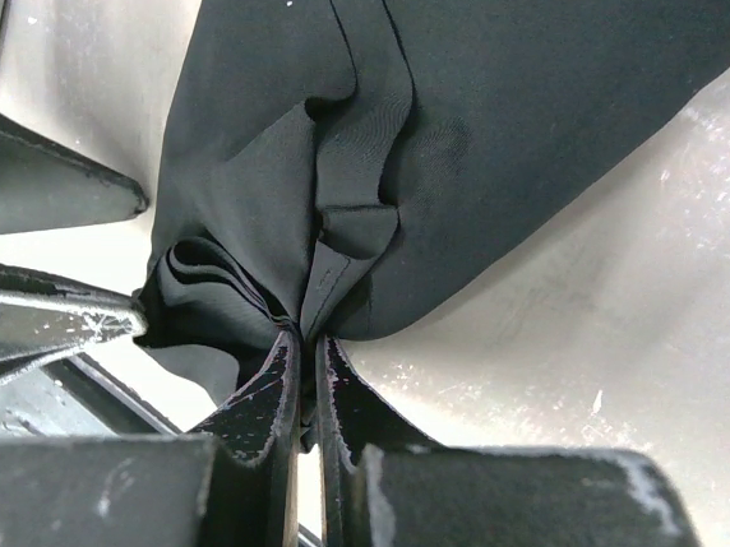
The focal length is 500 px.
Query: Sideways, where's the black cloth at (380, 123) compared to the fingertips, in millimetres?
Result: 16 to the right
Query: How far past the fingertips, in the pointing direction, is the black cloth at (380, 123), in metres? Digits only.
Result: 0.013
